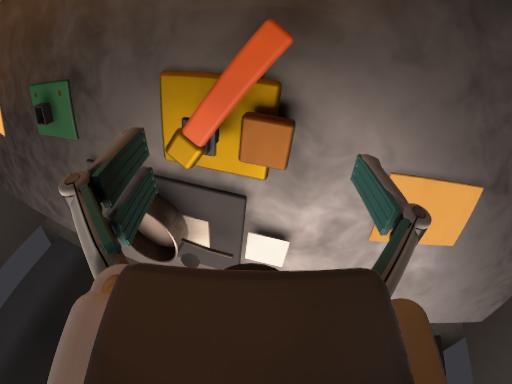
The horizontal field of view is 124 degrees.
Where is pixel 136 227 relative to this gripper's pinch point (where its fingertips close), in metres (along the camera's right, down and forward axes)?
(-0.061, 0.036, -0.019)

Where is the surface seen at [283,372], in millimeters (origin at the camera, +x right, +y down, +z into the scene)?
(2, 15, 15)

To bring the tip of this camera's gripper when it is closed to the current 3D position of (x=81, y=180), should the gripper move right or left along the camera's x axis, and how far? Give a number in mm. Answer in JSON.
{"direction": "left", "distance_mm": 67}

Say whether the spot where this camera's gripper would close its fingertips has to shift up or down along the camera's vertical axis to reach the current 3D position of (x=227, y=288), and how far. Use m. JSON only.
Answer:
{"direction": "down", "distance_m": 0.026}

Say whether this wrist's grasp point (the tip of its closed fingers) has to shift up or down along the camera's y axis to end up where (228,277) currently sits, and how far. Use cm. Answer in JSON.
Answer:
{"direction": "down", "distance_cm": 2.5}

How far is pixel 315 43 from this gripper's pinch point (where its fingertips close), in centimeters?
13.2

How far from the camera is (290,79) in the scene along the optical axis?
0.649 feet

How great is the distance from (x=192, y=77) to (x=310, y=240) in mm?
241

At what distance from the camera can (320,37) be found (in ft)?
0.56

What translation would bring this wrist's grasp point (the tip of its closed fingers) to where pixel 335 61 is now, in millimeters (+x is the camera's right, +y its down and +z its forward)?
(72, -98, 47)

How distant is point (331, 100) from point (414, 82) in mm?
85

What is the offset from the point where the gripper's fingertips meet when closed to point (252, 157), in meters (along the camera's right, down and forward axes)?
(-0.001, -0.015, 0.087)

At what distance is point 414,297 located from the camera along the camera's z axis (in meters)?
0.33

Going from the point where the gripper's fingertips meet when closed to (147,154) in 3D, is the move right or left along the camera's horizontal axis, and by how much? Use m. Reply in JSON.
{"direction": "left", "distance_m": 0.060}

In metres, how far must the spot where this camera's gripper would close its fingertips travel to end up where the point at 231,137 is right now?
0.11

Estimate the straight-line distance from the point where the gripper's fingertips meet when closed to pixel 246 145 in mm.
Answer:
86

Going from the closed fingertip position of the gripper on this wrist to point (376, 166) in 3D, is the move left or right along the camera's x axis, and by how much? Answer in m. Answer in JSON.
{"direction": "right", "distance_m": 0.067}

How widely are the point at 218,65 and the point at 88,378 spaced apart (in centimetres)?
23.7

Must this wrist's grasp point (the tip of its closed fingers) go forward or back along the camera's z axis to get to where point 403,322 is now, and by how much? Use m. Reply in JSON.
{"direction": "back", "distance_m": 0.096}

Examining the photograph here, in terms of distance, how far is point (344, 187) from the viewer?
0.810 ft
